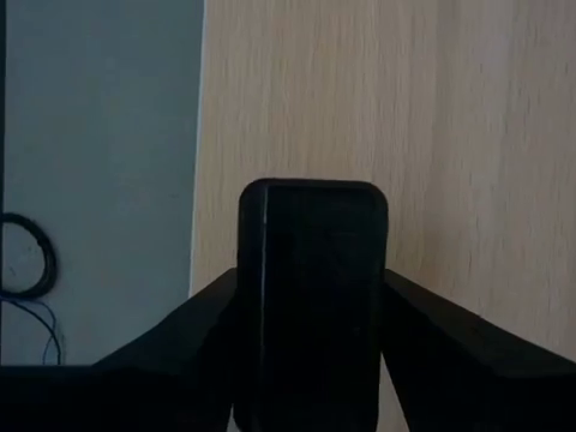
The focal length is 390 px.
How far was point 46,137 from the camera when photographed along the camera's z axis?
115.4 cm

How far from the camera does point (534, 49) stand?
5.76 inches

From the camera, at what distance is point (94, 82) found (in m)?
1.125

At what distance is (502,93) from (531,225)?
51 millimetres

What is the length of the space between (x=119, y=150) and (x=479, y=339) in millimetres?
1202

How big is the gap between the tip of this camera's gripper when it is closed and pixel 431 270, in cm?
6.6

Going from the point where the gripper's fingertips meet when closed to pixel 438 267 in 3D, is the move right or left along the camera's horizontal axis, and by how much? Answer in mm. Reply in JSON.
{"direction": "right", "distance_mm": 52}

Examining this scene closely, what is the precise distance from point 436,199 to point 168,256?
1058mm

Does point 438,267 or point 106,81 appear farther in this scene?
point 106,81

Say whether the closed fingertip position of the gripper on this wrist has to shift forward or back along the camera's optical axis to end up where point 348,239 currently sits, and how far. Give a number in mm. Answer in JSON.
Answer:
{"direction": "back", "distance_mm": 25}

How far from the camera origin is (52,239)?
1.161 meters

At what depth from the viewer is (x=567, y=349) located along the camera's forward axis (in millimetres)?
148

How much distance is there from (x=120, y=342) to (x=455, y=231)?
3.968 ft

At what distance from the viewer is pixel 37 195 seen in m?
1.163

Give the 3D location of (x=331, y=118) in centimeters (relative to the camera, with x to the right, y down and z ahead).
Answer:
(1.7, -3.9, 15.5)

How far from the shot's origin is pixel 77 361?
3.811 ft

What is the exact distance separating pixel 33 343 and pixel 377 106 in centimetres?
140.2

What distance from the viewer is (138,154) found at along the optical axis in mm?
1116

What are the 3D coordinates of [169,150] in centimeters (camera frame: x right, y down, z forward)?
(-33.9, -18.7, 110.0)

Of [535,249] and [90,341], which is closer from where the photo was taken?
[535,249]

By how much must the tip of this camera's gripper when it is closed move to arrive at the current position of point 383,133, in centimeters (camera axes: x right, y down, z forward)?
(3.0, -5.2, 4.4)

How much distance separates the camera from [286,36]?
15.5 cm

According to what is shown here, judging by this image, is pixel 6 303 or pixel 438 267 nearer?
pixel 438 267

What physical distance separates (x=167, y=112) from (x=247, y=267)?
43.45 inches

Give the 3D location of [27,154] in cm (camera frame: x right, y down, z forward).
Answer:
(-80.4, -19.1, 116.2)
